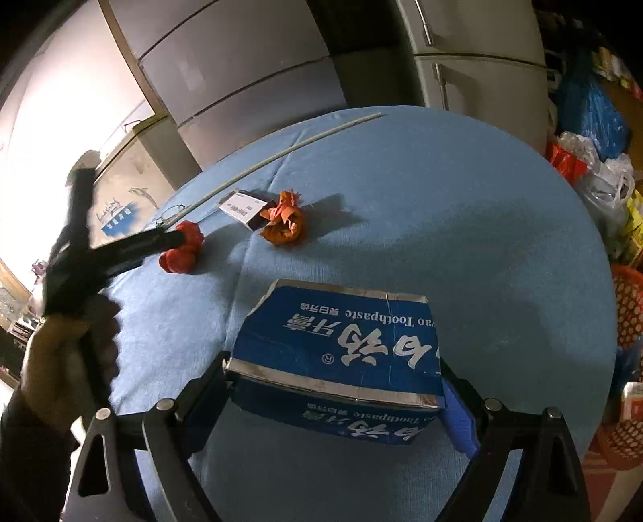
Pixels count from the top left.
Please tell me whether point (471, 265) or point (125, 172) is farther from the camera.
Point (125, 172)
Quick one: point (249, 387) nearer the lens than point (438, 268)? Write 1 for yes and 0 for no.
1
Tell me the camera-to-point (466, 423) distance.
About 63 mm
